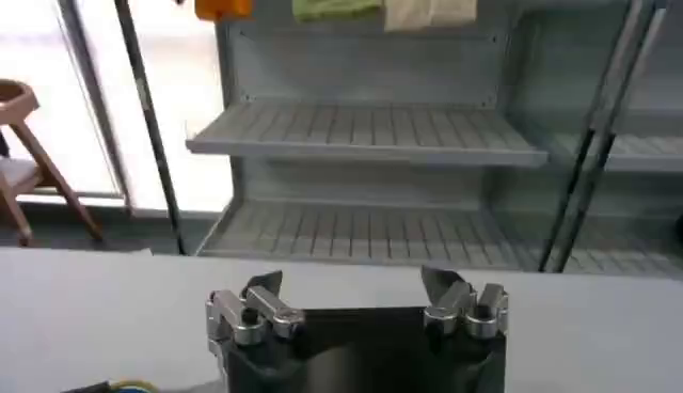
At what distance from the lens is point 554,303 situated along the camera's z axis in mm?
339

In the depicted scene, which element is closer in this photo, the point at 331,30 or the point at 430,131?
the point at 430,131

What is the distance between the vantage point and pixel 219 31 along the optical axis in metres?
1.122

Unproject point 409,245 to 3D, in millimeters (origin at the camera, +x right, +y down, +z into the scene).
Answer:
(205, 135, 1141)

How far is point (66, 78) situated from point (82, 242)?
0.779 metres

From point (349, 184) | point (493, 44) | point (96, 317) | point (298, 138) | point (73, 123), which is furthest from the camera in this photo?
point (73, 123)

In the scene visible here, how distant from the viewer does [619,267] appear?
102.5 centimetres

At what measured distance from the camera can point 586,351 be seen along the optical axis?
0.957ft

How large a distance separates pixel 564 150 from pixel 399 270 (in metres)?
0.663

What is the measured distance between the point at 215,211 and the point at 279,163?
607 mm

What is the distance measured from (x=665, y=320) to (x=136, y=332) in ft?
1.560

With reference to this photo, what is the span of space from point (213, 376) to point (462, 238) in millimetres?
1022

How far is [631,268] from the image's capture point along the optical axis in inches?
40.62

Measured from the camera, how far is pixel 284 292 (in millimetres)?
346

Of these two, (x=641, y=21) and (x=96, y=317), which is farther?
(x=641, y=21)

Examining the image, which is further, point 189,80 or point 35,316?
point 189,80

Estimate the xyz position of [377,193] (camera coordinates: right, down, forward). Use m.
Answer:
(0.119, -0.035, 1.331)

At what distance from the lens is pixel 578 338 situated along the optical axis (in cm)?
30.4

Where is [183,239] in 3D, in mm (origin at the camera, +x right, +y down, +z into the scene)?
(-434, 97, 939)

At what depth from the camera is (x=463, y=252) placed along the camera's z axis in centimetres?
110.2

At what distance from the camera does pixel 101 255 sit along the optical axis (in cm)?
39.0

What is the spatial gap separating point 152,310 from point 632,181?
1.508m

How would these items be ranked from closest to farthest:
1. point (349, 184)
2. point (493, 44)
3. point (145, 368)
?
point (145, 368), point (493, 44), point (349, 184)
